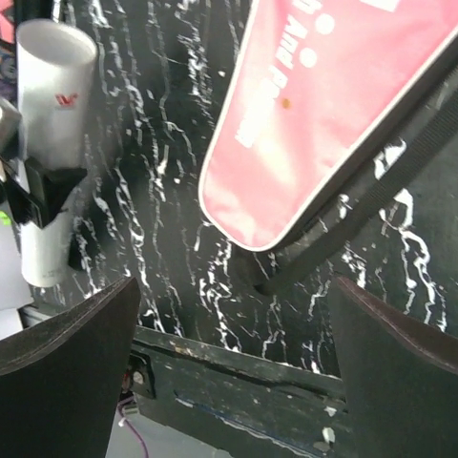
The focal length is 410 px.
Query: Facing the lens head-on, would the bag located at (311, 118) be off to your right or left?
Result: left
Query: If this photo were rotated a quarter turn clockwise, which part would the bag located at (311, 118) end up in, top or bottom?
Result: bottom
